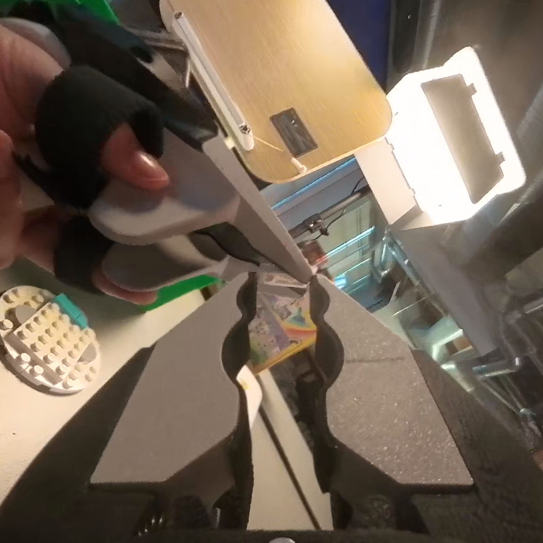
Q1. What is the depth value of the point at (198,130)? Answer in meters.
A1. 0.142 meters or so.

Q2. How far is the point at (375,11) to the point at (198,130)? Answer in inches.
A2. approx 80.2 inches

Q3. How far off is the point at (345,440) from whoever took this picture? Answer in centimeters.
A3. Roughly 6.7 centimeters from the viewpoint.

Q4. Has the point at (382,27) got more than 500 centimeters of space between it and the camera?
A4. Nope.

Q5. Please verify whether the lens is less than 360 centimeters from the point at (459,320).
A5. Nope.

